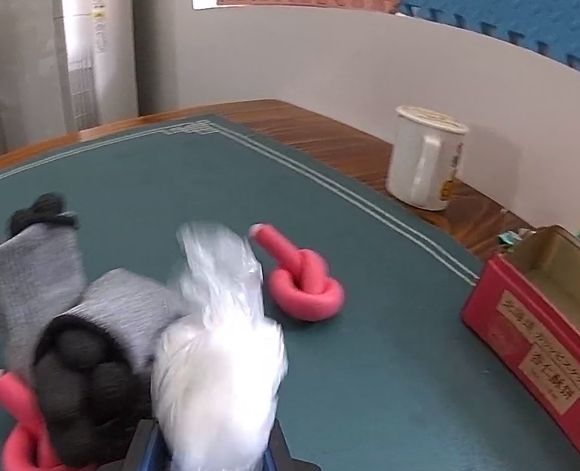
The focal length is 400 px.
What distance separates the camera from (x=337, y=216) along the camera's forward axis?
0.385 meters

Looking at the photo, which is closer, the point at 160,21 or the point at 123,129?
the point at 123,129

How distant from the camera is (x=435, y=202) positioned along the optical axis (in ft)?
1.412

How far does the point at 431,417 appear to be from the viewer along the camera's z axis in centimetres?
20.0

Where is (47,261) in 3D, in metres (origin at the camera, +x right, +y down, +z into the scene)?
(-0.125, 0.009, 0.176)

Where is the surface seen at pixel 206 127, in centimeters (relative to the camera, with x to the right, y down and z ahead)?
(-12.5, -17.7, 61.1)

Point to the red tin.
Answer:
(574,389)

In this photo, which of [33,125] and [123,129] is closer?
[123,129]

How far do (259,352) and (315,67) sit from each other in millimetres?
732

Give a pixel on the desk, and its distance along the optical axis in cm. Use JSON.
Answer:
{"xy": [331, 210], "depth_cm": 39.3}

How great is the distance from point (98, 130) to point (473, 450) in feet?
2.238

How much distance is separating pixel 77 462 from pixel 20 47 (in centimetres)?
137.8

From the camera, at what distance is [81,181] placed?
424 millimetres

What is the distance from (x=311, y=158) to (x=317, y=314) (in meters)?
0.309

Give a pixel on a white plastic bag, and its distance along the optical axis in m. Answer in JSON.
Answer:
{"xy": [218, 383], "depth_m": 0.092}

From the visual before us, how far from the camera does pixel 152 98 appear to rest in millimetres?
1432

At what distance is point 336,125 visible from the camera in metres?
0.696

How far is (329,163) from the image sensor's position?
0.512 metres

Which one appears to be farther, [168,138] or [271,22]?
[271,22]

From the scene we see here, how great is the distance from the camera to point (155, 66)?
132.6cm
